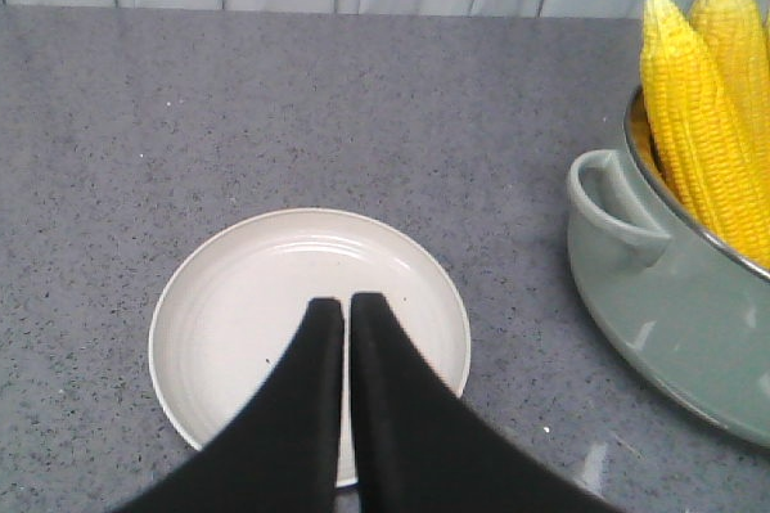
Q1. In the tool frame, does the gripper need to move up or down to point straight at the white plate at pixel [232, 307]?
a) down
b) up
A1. a)

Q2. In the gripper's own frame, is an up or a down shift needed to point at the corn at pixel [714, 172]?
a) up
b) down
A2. b)

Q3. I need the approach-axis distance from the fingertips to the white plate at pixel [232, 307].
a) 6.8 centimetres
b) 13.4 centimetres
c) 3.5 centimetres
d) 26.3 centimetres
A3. d)

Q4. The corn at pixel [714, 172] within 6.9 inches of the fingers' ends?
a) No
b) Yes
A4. a)

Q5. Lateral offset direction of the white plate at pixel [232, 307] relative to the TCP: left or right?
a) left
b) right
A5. a)

